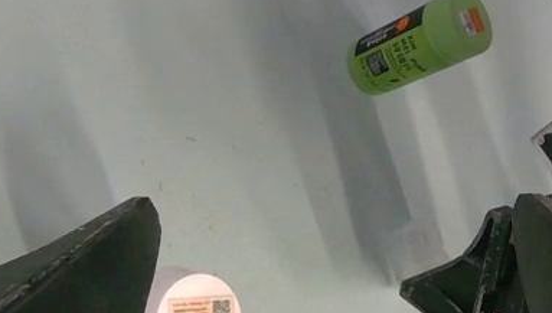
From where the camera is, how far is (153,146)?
38.2 cm

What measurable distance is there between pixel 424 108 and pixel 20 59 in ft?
1.076

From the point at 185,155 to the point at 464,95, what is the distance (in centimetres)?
30.5

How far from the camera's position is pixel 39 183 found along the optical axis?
34.0 centimetres

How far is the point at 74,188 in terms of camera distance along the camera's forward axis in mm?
350

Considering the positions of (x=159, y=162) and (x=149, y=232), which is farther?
(x=159, y=162)

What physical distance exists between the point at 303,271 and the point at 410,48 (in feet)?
0.576

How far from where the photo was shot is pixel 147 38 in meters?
0.394

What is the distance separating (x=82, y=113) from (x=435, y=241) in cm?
29.9

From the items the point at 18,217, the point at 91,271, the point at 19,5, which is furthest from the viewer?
the point at 19,5

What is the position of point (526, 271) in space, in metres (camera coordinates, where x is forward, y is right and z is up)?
(0.134, 0.056, -0.026)

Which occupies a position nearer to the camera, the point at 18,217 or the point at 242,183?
the point at 18,217

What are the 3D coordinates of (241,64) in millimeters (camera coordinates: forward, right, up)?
(432, -23, 64)

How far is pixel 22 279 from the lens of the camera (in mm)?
99

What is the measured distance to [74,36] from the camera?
0.368 metres

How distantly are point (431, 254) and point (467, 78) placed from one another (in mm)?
186

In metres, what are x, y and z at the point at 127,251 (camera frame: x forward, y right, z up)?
(0.133, -0.030, -0.019)

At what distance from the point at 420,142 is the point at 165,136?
0.769ft

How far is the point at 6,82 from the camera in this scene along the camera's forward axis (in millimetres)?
341

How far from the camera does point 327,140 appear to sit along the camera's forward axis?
464mm

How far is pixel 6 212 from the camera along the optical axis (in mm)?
328

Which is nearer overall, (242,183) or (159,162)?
(159,162)

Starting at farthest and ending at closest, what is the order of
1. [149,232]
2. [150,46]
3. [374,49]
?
1. [374,49]
2. [150,46]
3. [149,232]
